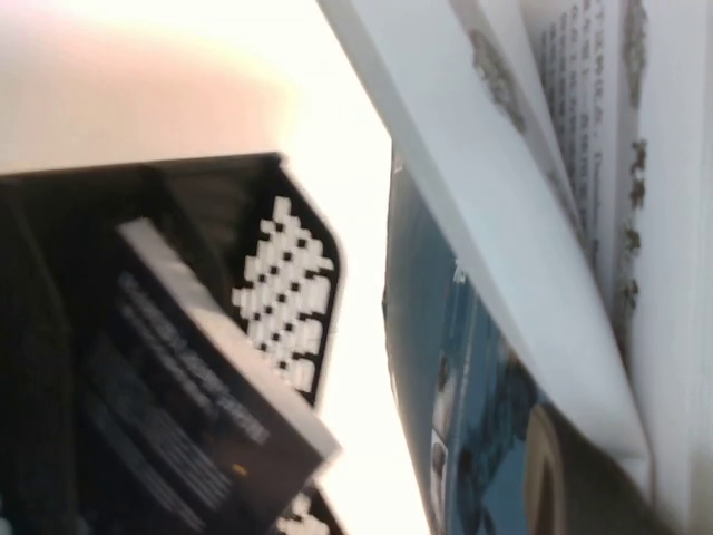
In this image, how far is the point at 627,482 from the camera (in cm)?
8.3

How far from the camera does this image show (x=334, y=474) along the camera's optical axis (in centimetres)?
63.3

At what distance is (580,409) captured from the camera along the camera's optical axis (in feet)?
0.327

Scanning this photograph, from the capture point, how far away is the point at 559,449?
0.303 feet

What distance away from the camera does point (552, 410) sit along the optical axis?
4.10 inches

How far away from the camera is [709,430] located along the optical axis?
8.7 centimetres

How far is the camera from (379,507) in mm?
628

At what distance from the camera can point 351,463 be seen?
0.648m

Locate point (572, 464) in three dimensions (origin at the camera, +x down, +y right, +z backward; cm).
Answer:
(2.4, 2.8, -8.7)

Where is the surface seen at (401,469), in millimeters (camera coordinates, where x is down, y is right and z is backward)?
(191, 49, -666)

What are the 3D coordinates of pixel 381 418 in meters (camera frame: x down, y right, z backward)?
(0.147, 0.030, -0.696)

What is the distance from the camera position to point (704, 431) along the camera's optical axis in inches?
3.43
